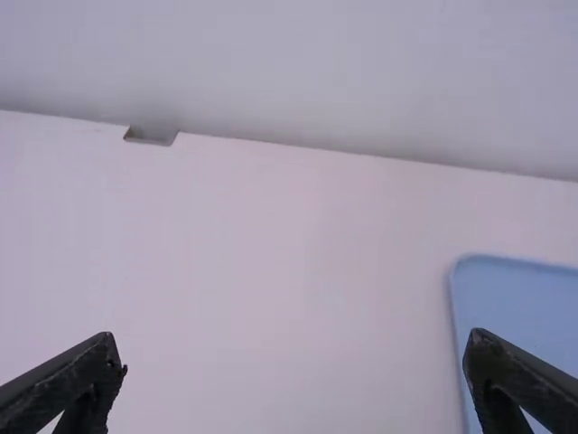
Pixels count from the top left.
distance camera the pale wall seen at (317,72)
Close to 402mm.
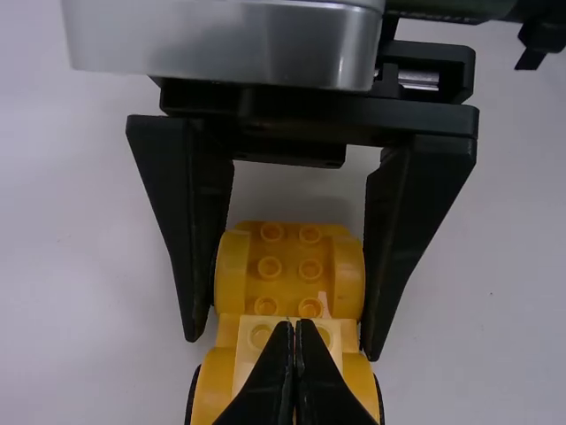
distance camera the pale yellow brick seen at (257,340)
Close to 102mm.
